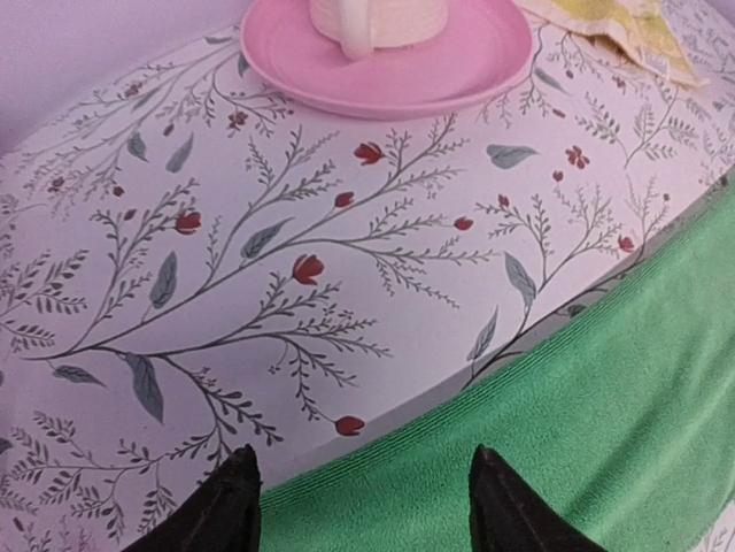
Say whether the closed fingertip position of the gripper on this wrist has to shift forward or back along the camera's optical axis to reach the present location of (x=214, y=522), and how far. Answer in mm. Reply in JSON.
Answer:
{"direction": "back", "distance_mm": 31}

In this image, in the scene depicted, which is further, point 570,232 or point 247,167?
point 247,167

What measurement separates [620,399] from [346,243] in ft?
0.512

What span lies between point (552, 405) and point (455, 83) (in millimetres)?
193

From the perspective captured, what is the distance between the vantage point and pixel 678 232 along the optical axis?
0.608 ft

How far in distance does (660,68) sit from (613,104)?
0.306 feet

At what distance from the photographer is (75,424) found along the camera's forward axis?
0.156m

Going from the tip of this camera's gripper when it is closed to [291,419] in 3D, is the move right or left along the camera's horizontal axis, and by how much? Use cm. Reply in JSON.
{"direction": "left", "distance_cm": 3.2}

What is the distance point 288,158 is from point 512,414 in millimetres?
173

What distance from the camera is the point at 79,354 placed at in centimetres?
17.0

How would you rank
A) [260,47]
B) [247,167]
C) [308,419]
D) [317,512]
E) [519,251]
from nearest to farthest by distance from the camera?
[317,512] < [308,419] < [519,251] < [247,167] < [260,47]

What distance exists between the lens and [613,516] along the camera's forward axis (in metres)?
0.131

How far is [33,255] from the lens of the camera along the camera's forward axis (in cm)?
19.4

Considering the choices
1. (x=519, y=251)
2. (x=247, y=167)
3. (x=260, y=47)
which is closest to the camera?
(x=519, y=251)

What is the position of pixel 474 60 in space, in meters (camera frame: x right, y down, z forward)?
(0.075, -0.142, 0.232)

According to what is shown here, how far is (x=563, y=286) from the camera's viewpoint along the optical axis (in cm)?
17.8

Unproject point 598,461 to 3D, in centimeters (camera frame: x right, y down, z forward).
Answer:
(10.7, 8.7, 14.2)

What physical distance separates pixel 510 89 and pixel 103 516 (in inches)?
13.56

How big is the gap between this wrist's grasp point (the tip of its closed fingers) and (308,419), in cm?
7.1

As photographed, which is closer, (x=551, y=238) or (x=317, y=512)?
(x=317, y=512)

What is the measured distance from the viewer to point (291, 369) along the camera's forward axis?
0.167 meters

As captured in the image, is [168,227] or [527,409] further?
[168,227]

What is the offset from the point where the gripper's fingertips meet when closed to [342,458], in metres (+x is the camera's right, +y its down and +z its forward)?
(-0.009, 0.025, 0.054)

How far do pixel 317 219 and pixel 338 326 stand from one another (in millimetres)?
56

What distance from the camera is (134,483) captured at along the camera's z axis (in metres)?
0.146

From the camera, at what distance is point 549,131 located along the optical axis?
21.5cm

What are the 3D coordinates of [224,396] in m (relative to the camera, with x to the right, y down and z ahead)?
(-0.063, 0.057, 0.163)
